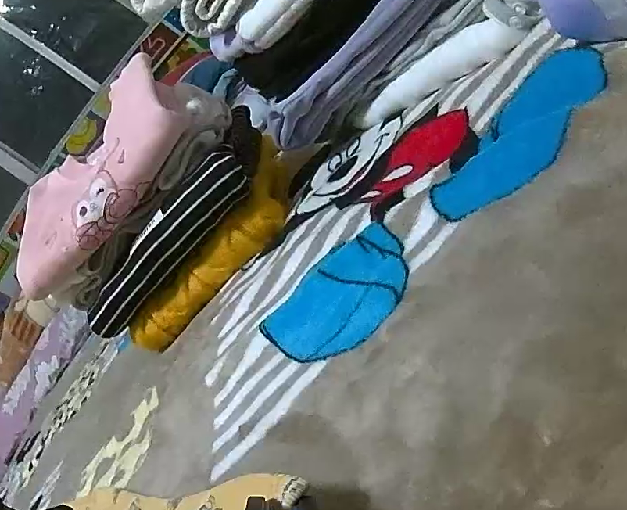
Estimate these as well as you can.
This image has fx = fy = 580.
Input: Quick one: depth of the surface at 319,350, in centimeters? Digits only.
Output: 25.1
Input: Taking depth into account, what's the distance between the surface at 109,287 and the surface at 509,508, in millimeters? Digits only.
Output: 424
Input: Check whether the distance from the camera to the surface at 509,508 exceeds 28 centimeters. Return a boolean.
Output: False
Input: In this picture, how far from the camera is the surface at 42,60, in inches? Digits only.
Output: 64.6
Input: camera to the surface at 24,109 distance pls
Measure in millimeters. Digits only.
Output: 1673
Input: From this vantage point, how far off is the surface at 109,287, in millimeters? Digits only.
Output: 478
